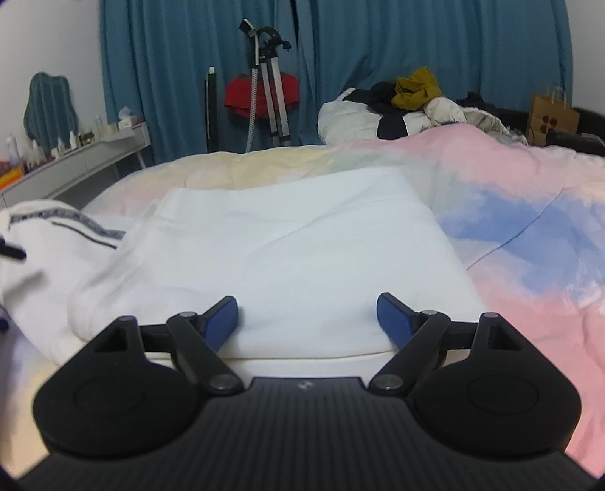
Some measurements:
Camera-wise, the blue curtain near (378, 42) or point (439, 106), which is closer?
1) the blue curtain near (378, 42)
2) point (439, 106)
2)
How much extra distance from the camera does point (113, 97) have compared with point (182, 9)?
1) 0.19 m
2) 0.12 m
1)
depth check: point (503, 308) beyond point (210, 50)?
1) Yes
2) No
2)
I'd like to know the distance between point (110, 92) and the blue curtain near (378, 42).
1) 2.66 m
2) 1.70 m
2)
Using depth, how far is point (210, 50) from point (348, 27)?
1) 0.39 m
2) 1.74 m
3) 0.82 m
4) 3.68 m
3)
